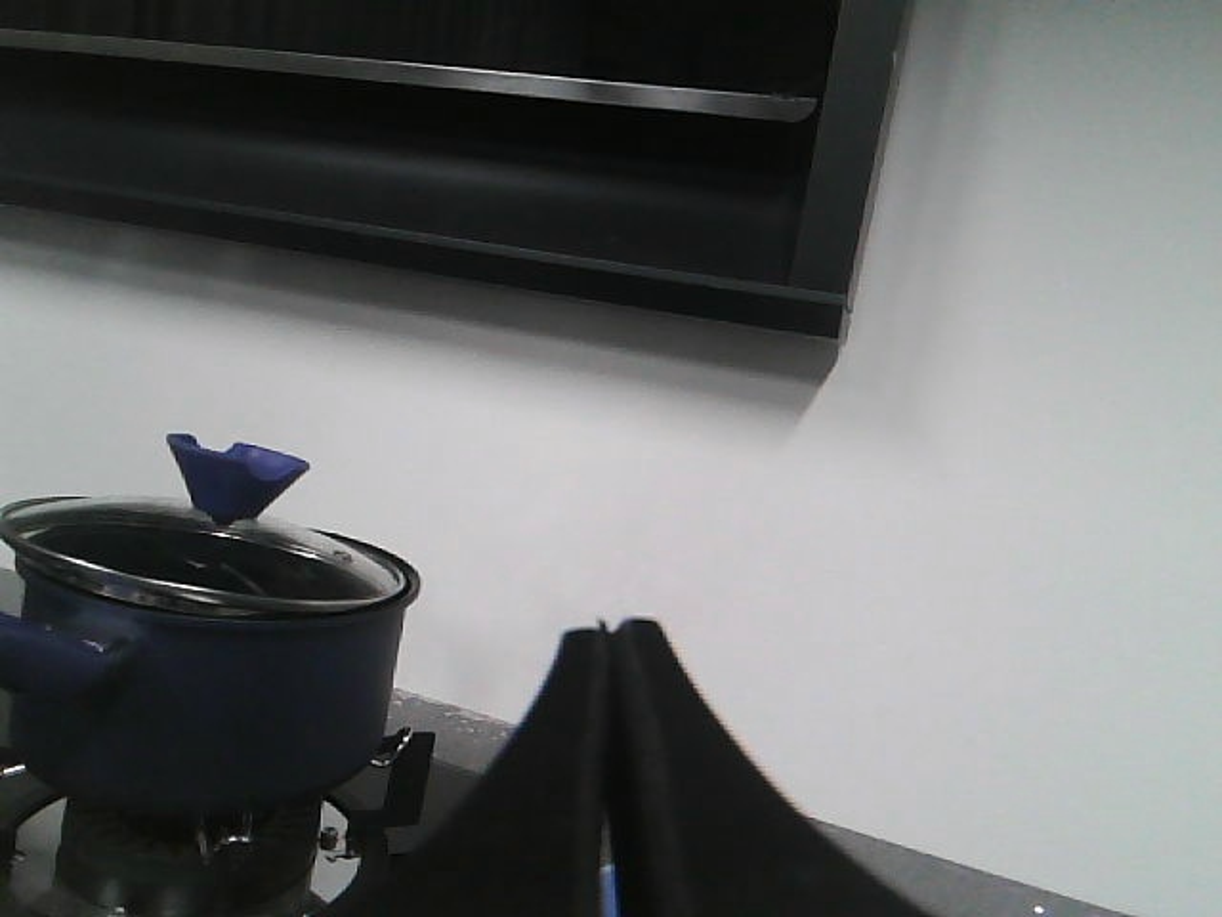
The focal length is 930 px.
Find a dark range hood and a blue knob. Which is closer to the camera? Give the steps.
Dark range hood: pixel (442, 134), depth ≈ 65.3 cm
Blue knob: pixel (235, 472), depth ≈ 40.9 cm
Depths: 40.9 < 65.3
Closer to the camera: blue knob
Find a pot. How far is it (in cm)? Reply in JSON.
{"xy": [201, 677], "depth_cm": 35.7}
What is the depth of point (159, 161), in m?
0.73
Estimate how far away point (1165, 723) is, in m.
0.55
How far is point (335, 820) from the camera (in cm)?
47.9
